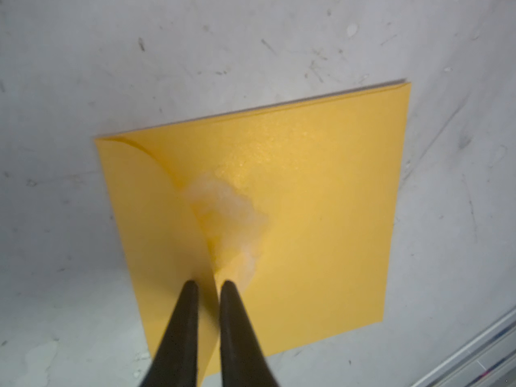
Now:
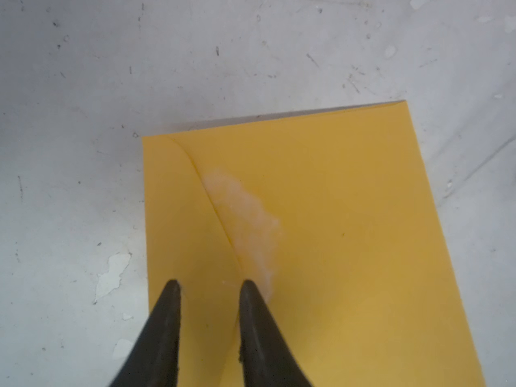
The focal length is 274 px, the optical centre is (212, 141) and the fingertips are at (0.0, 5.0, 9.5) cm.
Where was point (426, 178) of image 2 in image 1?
[399, 164]
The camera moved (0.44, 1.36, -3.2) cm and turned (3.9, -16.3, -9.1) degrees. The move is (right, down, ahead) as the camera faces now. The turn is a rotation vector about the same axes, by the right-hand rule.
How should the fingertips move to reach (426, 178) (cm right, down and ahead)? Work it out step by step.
In image 1: (399, 164)
Lens distortion: small
With the camera's turn undone = (399, 164) rotated by (-3.9, 16.3, 9.1) degrees = (539, 239)
Parallax in x = 539 - 426 = 113 px
Pixels from centre = 539 - 212 = 327 px
Depth = (focal length * move right - pixels from centre * move ahead) / parallax = (274 * 0.44 - 327 * (-3.2)) / 113 = (120.56 - (-1046.4)) / 113 = 1166.96 / 113 = 10.3 cm
Right of the camera = (x - centre x) * depth / focal length = (426 - 212) * 10.3 / 274 = 8.0 cm
Down from the camera = (y - centre y) * depth / focal length = (178 - 141) * 10.3 / 274 = 1.4 cm
From the fingertips = (right, down, depth) - fingertips = (8.0, 1.4, 10.3) - (0.0, 5.0, 9.5) = (8.0, -3.6, 0.8) cm
Between the fingers? no
